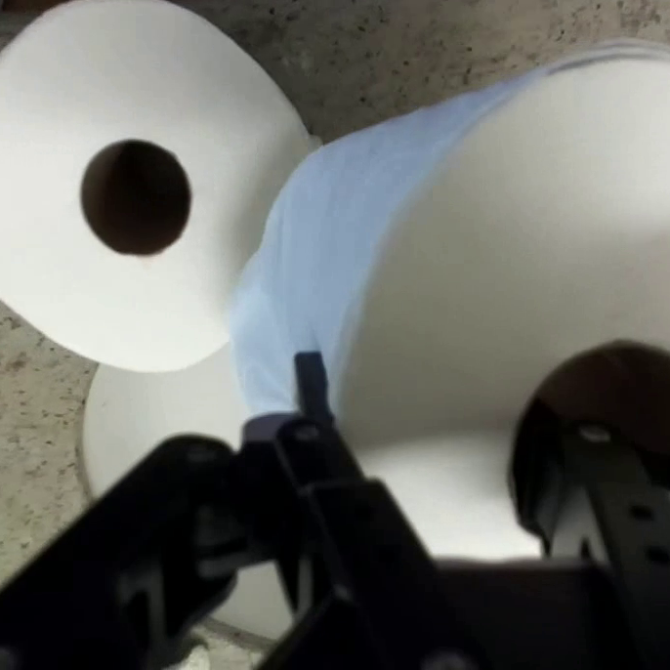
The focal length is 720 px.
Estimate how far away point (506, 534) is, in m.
0.145
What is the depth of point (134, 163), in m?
0.279
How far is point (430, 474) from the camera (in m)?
0.142
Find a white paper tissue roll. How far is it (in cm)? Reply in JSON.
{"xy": [128, 148], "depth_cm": 27.1}
